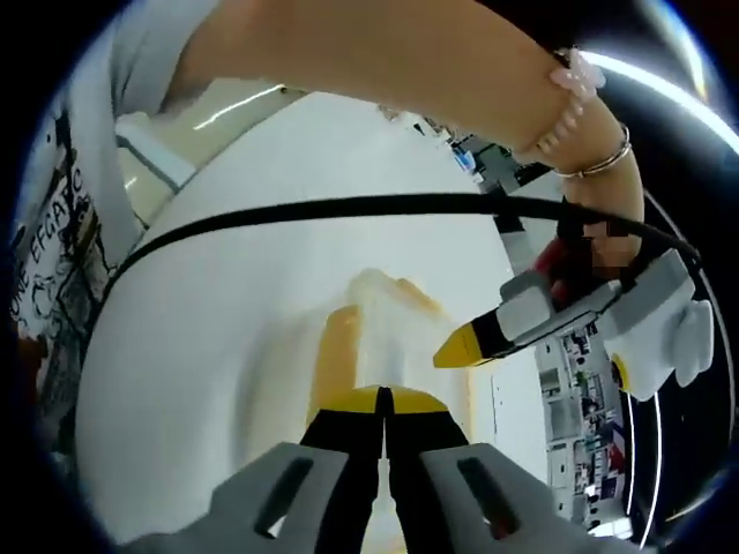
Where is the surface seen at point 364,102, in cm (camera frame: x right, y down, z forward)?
(-6.1, -58.9, 63.9)

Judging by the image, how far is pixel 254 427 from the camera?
129 millimetres

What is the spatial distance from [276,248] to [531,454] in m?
0.826

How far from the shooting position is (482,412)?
360mm

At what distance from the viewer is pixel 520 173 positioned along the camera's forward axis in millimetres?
3116

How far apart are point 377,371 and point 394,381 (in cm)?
2.6

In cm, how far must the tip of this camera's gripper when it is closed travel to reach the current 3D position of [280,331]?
10.8

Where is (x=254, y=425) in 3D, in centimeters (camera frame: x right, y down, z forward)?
(-8.9, 10.1, 13.0)

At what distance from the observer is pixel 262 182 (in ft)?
0.737

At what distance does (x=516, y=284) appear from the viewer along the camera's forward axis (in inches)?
4.59

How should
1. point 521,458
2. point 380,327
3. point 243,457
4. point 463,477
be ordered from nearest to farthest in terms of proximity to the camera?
point 463,477 → point 243,457 → point 380,327 → point 521,458

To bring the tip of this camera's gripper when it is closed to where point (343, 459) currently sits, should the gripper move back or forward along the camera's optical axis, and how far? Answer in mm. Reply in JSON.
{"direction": "back", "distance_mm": 76}

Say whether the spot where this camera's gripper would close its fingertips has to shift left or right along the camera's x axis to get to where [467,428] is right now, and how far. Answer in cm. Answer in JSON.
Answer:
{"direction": "right", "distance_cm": 11.7}

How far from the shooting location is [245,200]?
0.200 metres

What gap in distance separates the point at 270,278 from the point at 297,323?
45 millimetres

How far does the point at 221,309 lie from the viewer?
0.149m

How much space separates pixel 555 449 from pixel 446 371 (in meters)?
2.142

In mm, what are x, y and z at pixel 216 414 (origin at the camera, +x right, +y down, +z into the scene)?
(-110, 88, 114)

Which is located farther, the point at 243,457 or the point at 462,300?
the point at 462,300

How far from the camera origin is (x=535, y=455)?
20.05 inches

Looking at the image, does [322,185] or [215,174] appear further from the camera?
[322,185]

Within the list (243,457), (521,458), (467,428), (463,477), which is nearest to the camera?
(463,477)

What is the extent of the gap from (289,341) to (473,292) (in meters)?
0.467

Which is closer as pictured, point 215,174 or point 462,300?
point 215,174

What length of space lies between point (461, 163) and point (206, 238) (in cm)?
161.3

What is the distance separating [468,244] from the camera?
2.240 feet

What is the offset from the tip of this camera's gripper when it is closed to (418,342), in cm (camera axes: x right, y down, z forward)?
(3.5, 2.4, 17.9)
